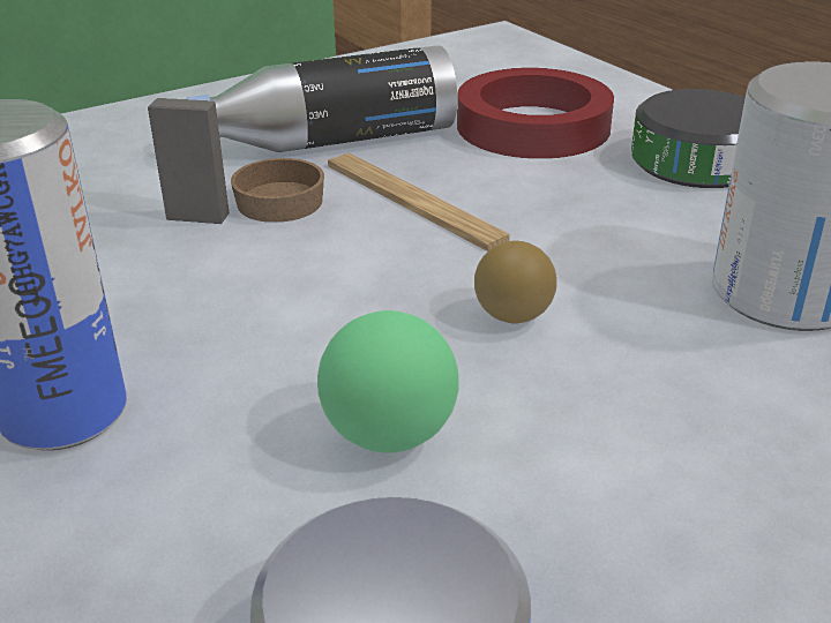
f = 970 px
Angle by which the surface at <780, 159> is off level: 90°
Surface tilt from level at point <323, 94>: 57°
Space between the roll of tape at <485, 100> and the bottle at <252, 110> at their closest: 0.2 inches
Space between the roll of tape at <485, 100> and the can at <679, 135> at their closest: 0.8 inches
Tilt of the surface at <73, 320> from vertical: 0°
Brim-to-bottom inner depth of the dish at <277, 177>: 0.6 inches
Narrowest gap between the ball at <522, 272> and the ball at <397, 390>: 2.3 inches
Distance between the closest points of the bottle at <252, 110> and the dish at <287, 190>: 1.0 inches
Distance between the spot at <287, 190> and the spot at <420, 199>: 3.3 inches
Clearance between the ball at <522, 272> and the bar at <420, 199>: 1.9 inches
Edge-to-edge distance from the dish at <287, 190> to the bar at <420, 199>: 1.0 inches
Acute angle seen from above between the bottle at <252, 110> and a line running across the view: 19°
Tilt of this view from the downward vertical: 57°
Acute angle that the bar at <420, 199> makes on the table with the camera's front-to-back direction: 40°
